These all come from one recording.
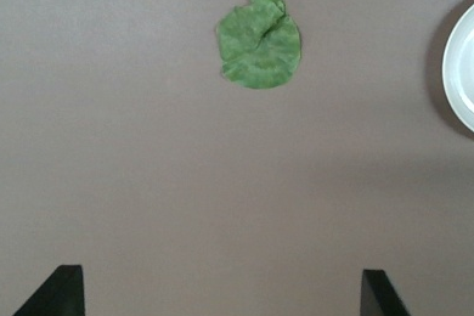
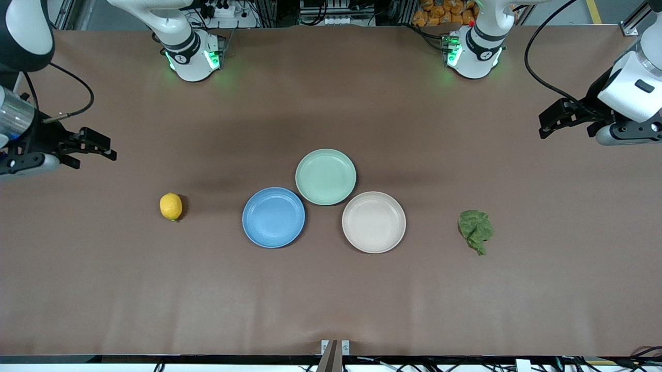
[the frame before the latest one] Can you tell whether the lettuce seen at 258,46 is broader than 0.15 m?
No

